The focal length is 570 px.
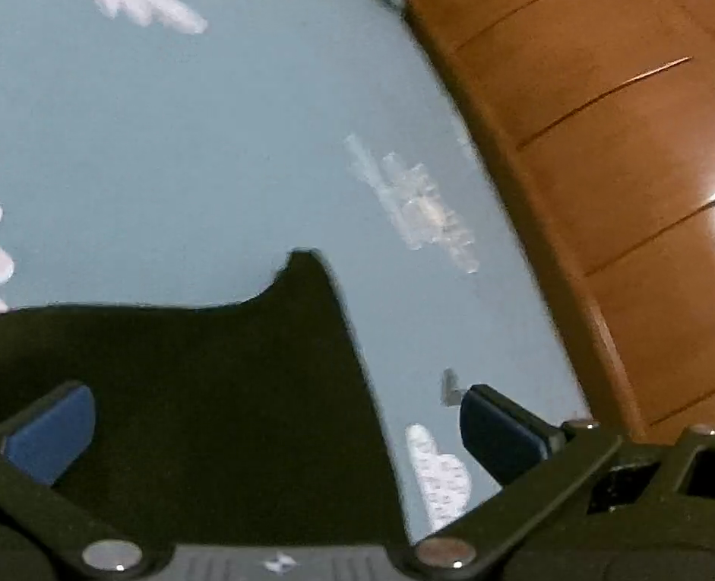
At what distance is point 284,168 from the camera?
16.02 inches

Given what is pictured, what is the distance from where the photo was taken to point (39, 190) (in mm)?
220

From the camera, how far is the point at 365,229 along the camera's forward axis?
1.545 ft

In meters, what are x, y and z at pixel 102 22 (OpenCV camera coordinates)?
(-0.161, -0.173, 0.306)

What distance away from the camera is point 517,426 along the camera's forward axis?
11.6 cm

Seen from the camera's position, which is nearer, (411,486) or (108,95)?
(108,95)

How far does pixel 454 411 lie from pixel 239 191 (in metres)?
0.248

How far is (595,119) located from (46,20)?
0.871 m

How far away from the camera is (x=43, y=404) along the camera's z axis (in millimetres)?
109

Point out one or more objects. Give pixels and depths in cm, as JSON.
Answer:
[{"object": "blue flowered bedsheet", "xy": [56, 84], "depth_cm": 25.3}, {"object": "glossy brown wooden bed board", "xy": [665, 198], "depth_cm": 80.8}, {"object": "black garment", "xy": [170, 373], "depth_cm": 21.0}]

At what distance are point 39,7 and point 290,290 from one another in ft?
0.741

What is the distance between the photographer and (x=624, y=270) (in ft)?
2.664

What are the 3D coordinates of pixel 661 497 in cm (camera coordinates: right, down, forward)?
(4.9, 3.3, 7.5)

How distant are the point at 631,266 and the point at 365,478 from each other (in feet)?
2.237

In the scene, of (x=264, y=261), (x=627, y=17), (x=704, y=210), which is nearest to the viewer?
(x=264, y=261)

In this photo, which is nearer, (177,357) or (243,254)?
(177,357)

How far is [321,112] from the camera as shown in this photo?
51.2 centimetres

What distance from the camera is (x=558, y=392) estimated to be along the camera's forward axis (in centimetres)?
71.5
